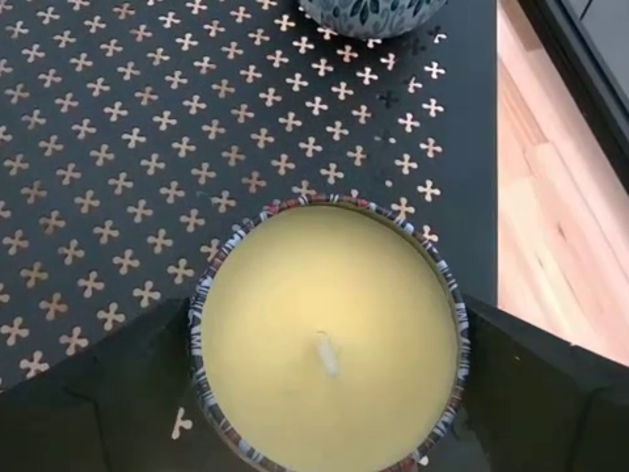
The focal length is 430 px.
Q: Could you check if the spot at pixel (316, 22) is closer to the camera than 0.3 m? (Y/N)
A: Y.
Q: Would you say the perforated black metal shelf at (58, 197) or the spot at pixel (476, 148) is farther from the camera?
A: The spot at pixel (476, 148).
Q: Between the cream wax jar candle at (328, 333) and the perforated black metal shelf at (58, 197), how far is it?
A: 0.09 m.
